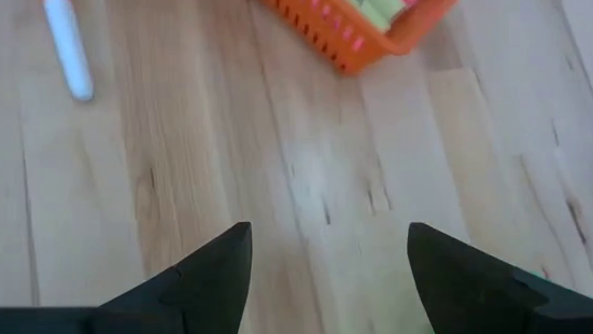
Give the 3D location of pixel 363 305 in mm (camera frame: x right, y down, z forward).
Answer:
(35, 72, 179)

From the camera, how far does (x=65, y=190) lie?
161mm

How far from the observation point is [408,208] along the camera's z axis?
0.643ft

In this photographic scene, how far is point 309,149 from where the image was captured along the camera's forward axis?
0.626 feet

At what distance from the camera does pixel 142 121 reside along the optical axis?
175 mm

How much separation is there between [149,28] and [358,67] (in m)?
0.113

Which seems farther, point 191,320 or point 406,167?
point 406,167

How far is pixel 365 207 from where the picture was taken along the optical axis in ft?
0.625

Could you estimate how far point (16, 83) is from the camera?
16.6 cm

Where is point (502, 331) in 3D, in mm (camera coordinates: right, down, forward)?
(38, 30, 63)

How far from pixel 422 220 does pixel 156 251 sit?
141 mm

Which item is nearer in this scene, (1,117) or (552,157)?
(1,117)

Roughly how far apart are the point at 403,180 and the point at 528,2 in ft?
0.561

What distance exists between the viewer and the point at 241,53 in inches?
7.65

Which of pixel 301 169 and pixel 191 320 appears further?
pixel 301 169

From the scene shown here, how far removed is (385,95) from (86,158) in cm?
16.4

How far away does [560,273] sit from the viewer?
0.208m

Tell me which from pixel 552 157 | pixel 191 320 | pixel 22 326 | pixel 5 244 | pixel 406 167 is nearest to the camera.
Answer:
pixel 22 326

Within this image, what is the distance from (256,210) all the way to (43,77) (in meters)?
0.123

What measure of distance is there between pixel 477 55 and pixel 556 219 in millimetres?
116

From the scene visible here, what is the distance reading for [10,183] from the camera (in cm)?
15.7

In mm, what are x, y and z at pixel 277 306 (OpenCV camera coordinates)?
(-9, 69, 170)

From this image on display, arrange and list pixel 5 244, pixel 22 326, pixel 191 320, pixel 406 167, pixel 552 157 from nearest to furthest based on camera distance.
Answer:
pixel 22 326
pixel 191 320
pixel 5 244
pixel 406 167
pixel 552 157
